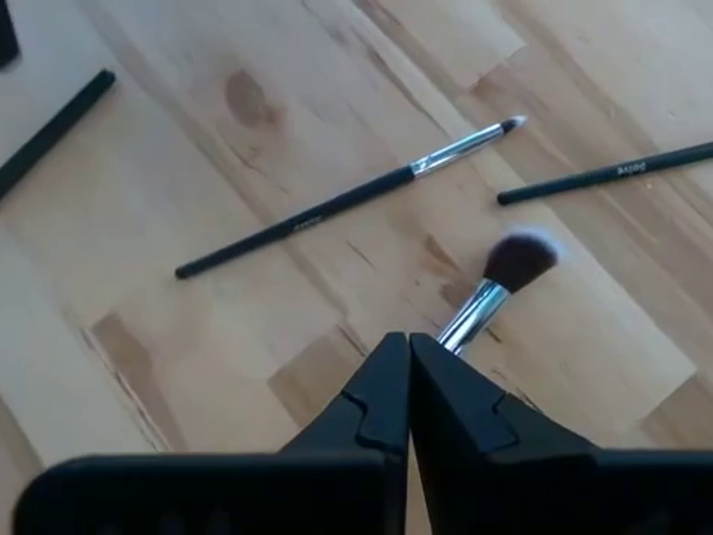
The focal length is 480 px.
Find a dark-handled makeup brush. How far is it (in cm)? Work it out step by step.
Location: (446, 155)
Opposite edges: (178, 277), (524, 120)
Apparent size = √((524 − 178)² + (277 − 120)²) = 380 px
True size ≈ 15.7 cm
Depth = focal length × true size ÷ apparent size = 480 × 15.7 ÷ 380 = 19.8 cm
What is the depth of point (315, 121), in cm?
20.6
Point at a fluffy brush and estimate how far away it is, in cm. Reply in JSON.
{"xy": [523, 257], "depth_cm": 17.7}
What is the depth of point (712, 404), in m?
0.178
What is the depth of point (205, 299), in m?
0.194
